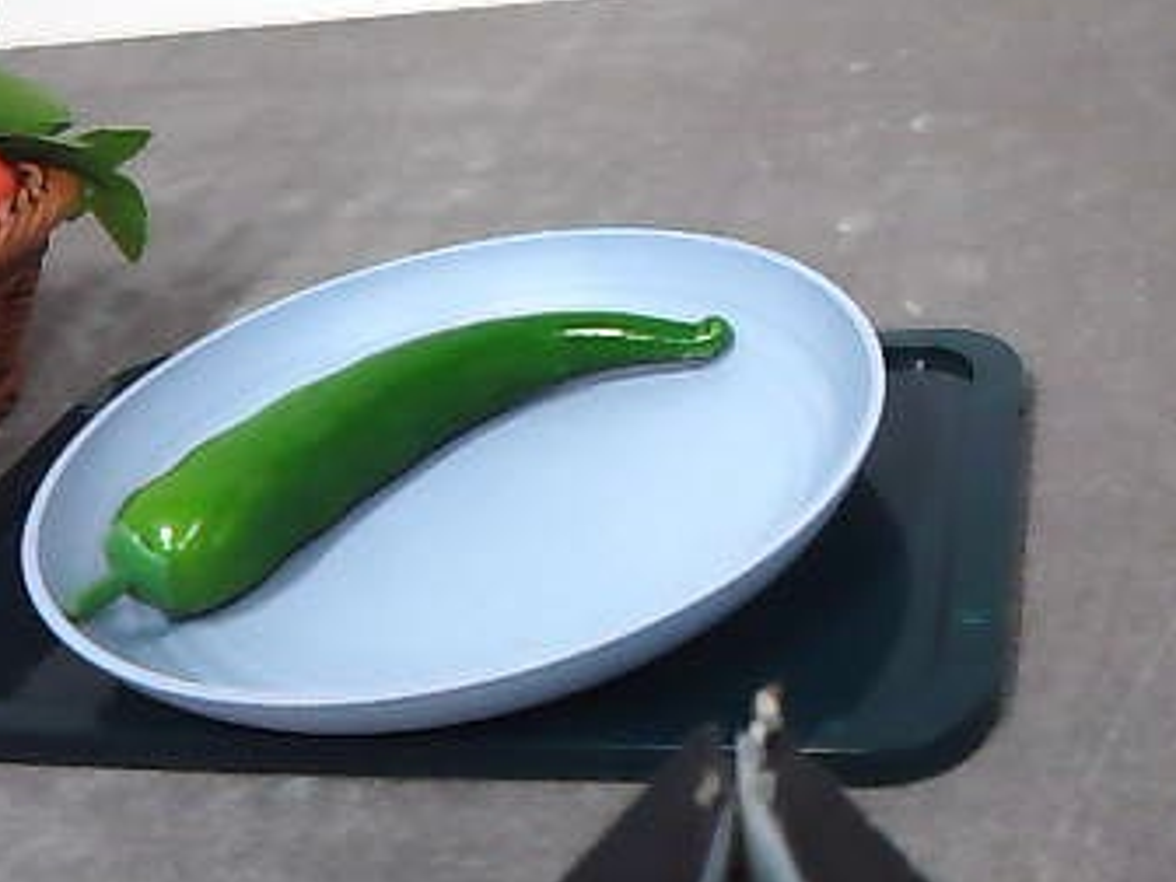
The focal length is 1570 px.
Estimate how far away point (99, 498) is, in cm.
37.3
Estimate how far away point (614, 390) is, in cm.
41.6
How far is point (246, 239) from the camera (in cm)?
56.3
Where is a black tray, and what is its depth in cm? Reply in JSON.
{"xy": [887, 628], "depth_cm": 32.7}
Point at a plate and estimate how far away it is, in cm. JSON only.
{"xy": [621, 512], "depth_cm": 36.8}
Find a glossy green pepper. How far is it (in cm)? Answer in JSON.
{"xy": [215, 523], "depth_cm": 34.5}
